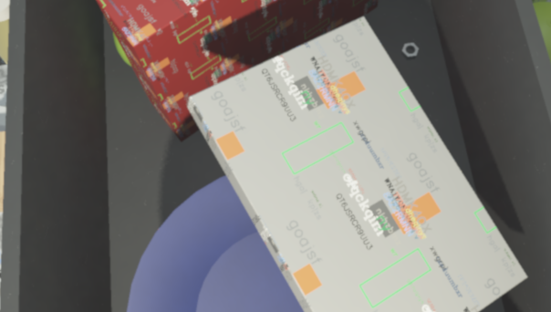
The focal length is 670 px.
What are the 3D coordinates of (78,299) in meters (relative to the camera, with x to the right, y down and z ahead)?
(-0.164, 0.120, 0.562)

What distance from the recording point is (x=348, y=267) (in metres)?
0.47

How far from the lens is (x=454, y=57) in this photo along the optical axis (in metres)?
0.69

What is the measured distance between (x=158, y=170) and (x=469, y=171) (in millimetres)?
323

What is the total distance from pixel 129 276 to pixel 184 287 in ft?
0.58

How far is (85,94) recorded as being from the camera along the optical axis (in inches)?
25.92

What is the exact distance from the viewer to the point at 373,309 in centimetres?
46.4

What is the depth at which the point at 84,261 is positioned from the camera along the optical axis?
59.0 centimetres

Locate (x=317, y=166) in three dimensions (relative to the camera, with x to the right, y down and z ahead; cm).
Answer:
(3.1, 0.8, 48.5)

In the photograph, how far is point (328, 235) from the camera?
0.47 m

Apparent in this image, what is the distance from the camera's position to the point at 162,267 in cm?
49.9

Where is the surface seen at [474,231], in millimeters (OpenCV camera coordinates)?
(149, 56, 496)

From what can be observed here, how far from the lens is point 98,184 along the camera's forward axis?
0.66m

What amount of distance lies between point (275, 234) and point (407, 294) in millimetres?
103

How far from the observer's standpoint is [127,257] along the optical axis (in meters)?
0.67
